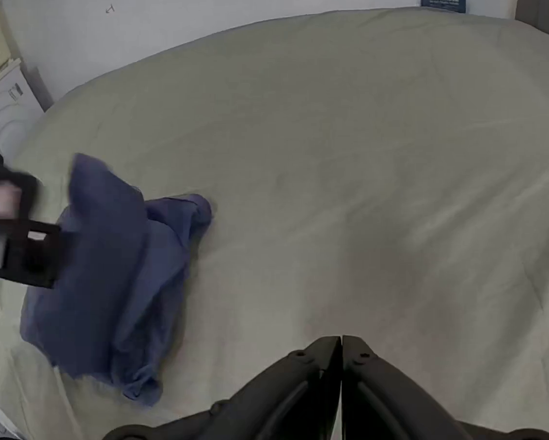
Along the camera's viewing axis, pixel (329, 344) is 3.9 inches out.
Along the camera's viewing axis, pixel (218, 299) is 8.5 inches out.
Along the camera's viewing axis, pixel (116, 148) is 16.6 inches out.
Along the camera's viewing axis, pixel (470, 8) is 24.8 inches out.
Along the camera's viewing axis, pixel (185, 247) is 9.5 inches out.
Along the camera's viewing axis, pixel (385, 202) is 8.7 inches out.
